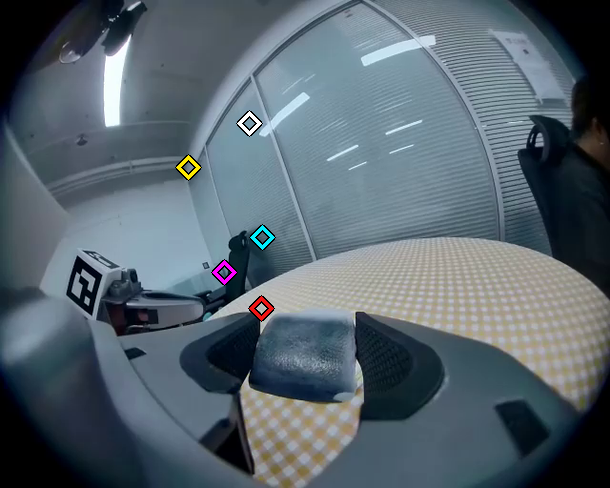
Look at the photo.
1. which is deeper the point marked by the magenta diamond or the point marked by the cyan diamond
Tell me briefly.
the point marked by the magenta diamond
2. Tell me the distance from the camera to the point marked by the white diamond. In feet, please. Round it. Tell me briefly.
Roughly 3 feet.
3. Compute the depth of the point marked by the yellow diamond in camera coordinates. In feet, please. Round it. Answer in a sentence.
Its depth is about 6 feet.
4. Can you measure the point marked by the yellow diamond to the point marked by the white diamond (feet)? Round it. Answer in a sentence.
That's roughly 6 feet.
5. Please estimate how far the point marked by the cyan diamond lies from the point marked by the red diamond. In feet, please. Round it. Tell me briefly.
Just about 3 feet.
